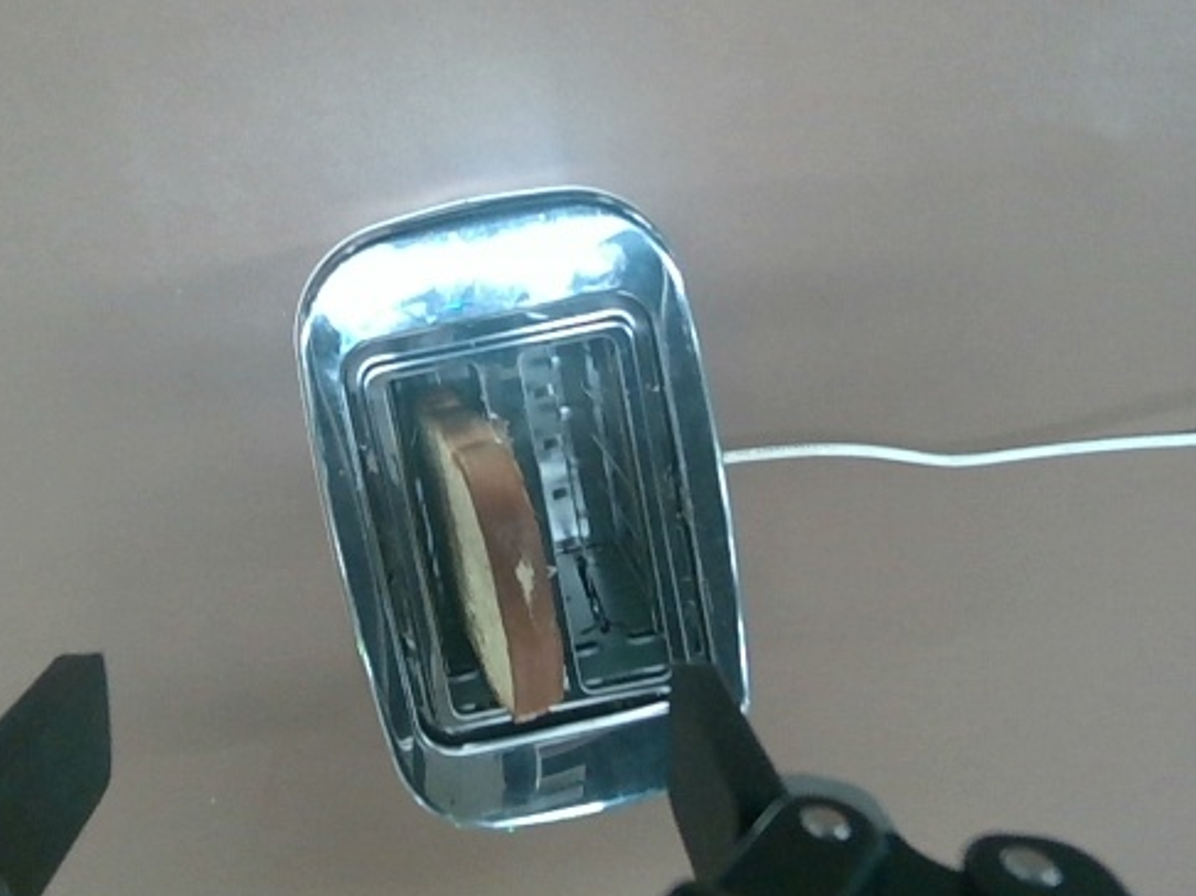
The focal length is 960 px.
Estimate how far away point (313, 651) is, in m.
0.564
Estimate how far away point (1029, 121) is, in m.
0.535
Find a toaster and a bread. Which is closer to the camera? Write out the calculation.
Toaster: at (677, 456), depth ~ 36.7 cm
Bread: at (493, 557), depth ~ 31.6 cm
Comparison: 31.6 < 36.7
Closer to the camera: bread
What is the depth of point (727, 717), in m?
0.127
